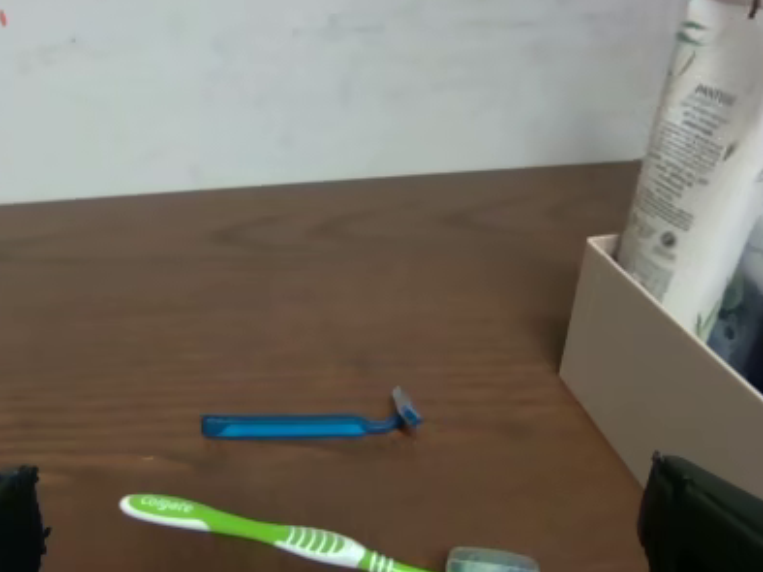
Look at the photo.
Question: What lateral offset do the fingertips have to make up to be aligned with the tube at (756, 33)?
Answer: Right 16.2 centimeters.

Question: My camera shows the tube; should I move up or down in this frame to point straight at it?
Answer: Up.

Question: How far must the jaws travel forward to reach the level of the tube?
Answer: 17.9 centimeters.

